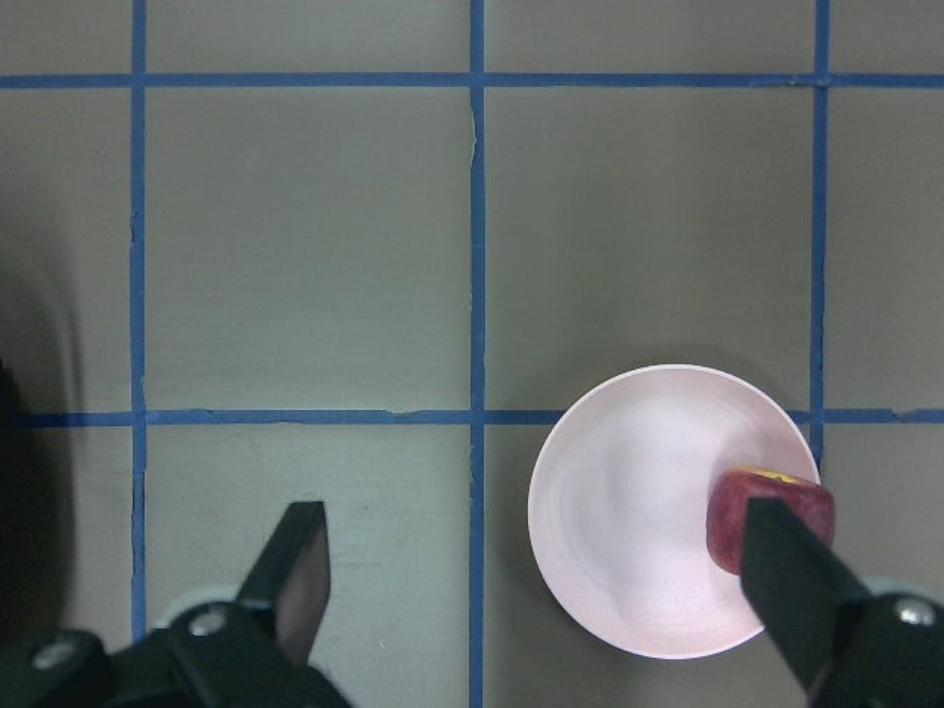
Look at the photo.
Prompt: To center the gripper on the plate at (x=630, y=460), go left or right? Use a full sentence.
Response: To center on the plate at (x=630, y=460), the arm must translate right.

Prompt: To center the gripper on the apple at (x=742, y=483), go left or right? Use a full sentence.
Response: To center on the apple at (x=742, y=483), the arm must translate right.

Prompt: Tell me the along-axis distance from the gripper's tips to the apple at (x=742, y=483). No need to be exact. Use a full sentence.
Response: In the gripper's forward direction, the gap from the tips to the apple at (x=742, y=483) measures 26 cm.

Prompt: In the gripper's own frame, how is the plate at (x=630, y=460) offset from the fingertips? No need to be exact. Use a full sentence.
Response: Using the gripper's own axes, the move from the fingertips to the plate at (x=630, y=460) is 8 cm right, 10 cm down and 31 cm forward.

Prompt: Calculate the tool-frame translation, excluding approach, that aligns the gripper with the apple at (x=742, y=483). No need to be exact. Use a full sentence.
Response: To line the gripper up with the apple at (x=742, y=483) in its own frame, it should move 14 cm right and 10 cm down.

